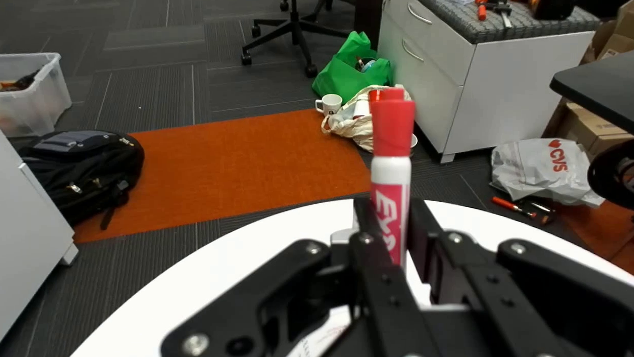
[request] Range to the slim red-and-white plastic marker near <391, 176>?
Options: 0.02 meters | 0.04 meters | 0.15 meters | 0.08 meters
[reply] 0.15 meters
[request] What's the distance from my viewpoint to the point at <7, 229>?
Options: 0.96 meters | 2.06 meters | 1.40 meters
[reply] 0.96 meters
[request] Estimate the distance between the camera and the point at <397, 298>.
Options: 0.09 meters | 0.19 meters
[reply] 0.09 meters
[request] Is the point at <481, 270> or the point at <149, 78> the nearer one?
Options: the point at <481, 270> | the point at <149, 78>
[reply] the point at <481, 270>
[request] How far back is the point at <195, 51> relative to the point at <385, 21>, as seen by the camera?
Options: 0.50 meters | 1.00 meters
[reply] 0.50 meters
